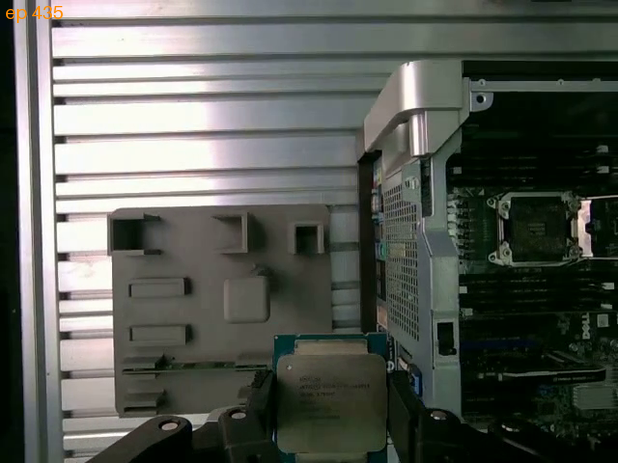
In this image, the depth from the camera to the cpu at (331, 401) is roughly 15 centimeters.
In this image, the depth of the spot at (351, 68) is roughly 40 centimeters.
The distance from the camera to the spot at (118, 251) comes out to 34 centimeters.
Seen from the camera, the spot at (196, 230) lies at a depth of 38 centimeters.
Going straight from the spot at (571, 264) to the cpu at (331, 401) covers 35 centimeters.
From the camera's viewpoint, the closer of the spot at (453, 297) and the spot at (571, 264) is the spot at (453, 297).
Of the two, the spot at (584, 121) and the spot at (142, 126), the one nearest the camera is the spot at (584, 121).
